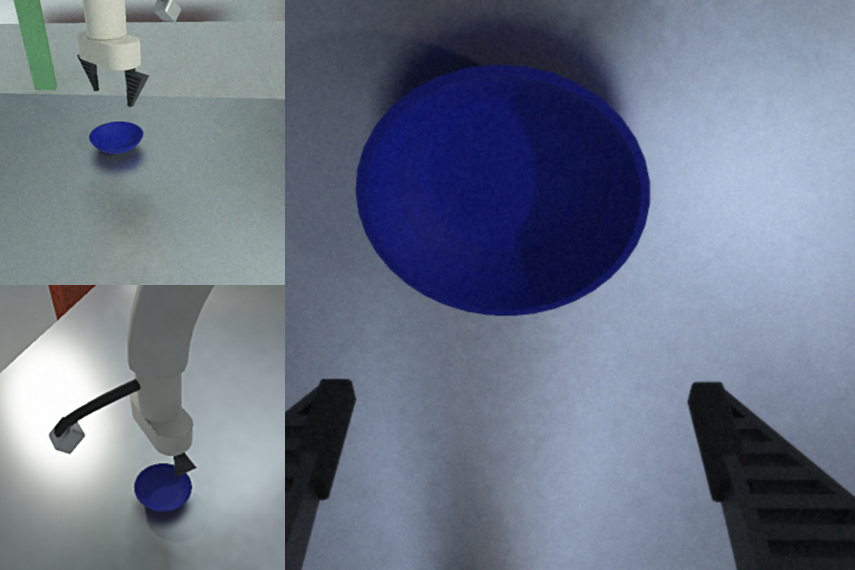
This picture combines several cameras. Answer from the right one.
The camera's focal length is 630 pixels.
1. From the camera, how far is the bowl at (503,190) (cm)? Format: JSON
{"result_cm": 21.7}
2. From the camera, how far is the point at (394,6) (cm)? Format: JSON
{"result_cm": 18.0}
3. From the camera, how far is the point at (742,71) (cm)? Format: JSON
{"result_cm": 20.0}
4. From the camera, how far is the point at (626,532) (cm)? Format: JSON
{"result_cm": 37.7}
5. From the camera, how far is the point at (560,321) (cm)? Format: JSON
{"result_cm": 26.4}
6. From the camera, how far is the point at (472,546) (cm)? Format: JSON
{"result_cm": 37.8}
